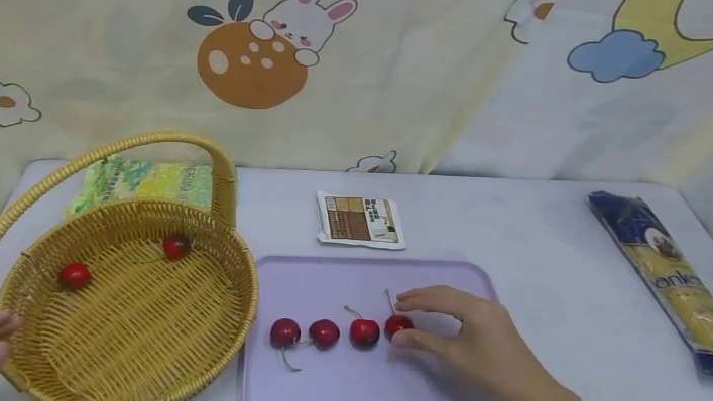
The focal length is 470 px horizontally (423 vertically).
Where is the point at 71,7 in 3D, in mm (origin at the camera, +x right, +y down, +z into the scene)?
(-292, -219, 425)

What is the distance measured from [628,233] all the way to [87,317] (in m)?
0.698

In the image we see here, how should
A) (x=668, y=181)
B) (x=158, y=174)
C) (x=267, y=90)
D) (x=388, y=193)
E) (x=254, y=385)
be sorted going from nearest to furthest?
1. (x=254, y=385)
2. (x=267, y=90)
3. (x=158, y=174)
4. (x=388, y=193)
5. (x=668, y=181)

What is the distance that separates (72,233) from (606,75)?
680mm

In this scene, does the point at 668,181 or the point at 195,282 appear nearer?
the point at 195,282

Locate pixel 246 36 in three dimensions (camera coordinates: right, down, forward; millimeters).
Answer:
(-121, -201, 489)

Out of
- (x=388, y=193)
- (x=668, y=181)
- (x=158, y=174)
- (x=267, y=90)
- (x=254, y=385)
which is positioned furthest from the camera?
(x=668, y=181)

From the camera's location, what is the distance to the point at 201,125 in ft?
1.974

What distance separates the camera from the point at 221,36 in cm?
49.3

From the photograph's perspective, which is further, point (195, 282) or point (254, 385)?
point (195, 282)

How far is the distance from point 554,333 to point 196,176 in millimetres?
495

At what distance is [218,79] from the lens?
53.9cm

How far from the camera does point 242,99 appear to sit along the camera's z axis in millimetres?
564

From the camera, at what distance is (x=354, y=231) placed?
652 millimetres

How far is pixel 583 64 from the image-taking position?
0.613m

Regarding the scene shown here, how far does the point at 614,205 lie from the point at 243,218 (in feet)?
1.725

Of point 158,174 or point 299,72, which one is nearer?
point 299,72

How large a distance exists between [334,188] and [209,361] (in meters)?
0.315

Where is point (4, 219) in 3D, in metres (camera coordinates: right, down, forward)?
(-0.224, 0.015, 0.274)

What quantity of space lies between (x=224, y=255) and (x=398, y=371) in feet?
0.783

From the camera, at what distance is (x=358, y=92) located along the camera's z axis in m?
0.589

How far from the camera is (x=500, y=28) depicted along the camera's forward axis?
1.819ft

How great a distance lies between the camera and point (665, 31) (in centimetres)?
57.5
